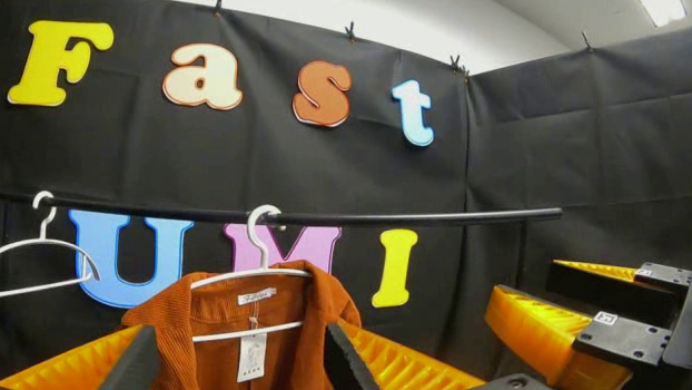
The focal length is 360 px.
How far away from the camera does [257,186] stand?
96.9 cm

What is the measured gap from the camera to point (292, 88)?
1.062 m

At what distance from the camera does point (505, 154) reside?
1160mm

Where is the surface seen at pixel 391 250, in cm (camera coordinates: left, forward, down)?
(-14.6, 109.9, 19.3)

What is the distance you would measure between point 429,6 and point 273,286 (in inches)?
85.55

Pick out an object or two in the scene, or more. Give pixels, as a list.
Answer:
- white hanger (264, 270)
- black rail (421, 217)

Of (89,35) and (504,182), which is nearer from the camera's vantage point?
(89,35)

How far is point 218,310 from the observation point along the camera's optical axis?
417 millimetres

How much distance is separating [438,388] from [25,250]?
1.019 meters

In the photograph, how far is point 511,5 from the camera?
2126 millimetres

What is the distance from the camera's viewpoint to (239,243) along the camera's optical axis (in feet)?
3.017

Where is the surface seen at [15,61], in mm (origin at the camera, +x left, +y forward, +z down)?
(929, 623, -435)

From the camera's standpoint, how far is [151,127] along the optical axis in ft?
2.765

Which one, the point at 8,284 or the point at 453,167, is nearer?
the point at 8,284

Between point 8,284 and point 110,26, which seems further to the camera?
point 110,26

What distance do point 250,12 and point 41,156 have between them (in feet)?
2.870

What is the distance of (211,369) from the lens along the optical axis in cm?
40.7

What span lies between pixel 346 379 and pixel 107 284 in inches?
34.78
